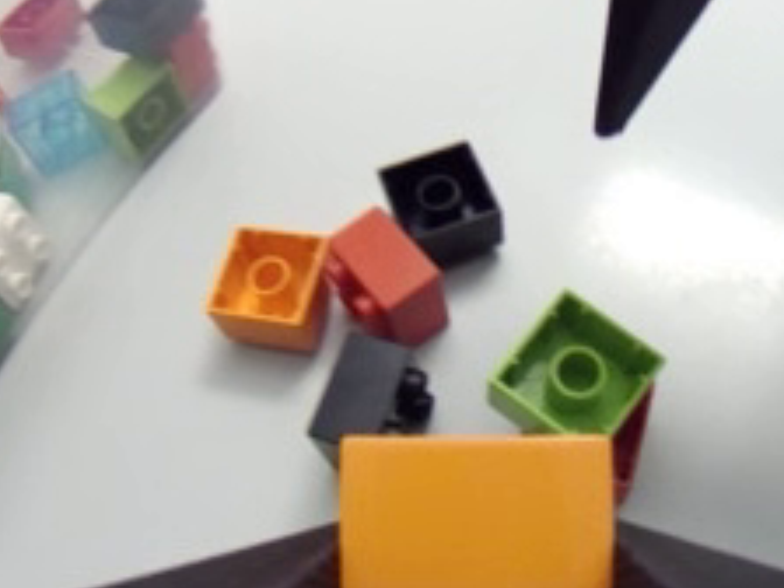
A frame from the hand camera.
How wide must the gripper open to fit around the red duplo brick located at 386,281? In cm, please. -> 2.6 centimeters
Range to the orange brick located at 474,512? In cm, please. -> 8.8 centimeters
In the real world, how long is the red duplo brick located at 386,281? In cm, please. -> 4.0 centimeters
What's the distance from my viewpoint to the red duplo brick located at 386,281? In cm, please. -> 22.1 centimeters
